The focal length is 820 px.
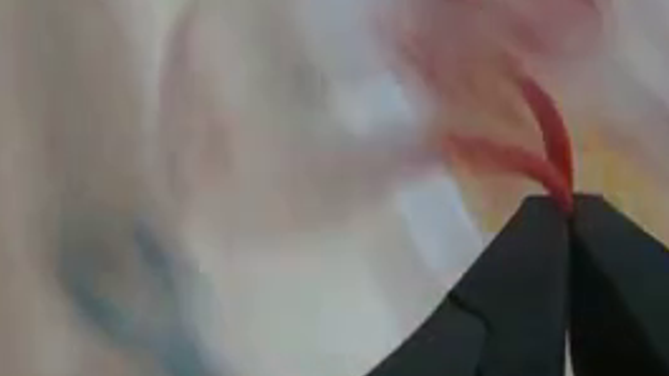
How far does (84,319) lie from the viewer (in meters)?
0.254

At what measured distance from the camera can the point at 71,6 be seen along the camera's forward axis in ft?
0.916

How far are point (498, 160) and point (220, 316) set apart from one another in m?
0.108

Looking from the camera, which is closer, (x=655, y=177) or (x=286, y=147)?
(x=286, y=147)

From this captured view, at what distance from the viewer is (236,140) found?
0.278 meters

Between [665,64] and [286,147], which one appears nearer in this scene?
[286,147]

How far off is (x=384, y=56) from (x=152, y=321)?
11.7 cm

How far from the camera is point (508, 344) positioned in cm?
6.7

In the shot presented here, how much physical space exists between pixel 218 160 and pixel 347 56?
5.8cm

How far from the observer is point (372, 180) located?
0.929 ft

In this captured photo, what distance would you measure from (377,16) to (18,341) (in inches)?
6.03

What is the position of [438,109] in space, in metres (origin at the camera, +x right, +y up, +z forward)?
(0.038, 0.028, 0.295)

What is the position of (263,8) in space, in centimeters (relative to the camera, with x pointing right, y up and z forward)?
(-2.4, 6.3, 29.3)

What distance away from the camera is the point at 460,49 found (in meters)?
0.304

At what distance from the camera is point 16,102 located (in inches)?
10.53

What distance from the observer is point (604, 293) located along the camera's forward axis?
8.0 centimetres

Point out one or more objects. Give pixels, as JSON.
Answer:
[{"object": "red band", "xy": [554, 135]}]

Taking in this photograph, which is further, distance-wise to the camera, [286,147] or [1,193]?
[286,147]
